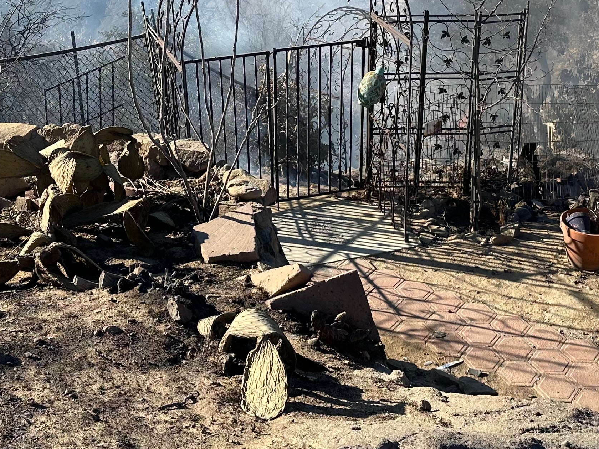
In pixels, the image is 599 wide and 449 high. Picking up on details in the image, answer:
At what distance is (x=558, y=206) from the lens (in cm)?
814

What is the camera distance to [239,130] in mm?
12110

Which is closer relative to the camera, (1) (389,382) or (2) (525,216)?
(1) (389,382)

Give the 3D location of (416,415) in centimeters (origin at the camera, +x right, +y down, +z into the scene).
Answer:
(57, 91, 386)

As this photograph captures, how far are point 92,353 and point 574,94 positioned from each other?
661 inches

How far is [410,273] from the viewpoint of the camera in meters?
6.85

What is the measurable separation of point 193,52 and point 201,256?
25295mm

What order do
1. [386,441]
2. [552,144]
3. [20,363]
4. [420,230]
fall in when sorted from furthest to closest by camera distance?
[552,144], [420,230], [20,363], [386,441]

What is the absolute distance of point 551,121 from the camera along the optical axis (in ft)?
54.4

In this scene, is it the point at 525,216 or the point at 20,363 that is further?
the point at 525,216

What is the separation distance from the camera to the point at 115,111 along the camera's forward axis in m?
12.8

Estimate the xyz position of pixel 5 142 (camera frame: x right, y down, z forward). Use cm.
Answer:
(-232, -67, 607)

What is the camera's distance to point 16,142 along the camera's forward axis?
19.9 feet

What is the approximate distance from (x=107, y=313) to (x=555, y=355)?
315 cm

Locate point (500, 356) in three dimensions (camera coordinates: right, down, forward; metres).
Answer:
(1.44, 0.92, 5.58)

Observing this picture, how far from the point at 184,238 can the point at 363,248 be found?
2022mm

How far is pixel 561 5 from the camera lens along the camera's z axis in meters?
26.9

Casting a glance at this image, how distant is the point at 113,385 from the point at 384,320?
8.59 ft

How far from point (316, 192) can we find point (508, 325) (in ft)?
10.4

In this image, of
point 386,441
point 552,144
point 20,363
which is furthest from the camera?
point 552,144

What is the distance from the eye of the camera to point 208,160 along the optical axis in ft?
22.6

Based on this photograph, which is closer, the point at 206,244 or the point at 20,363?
the point at 20,363

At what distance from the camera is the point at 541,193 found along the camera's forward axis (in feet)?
27.1
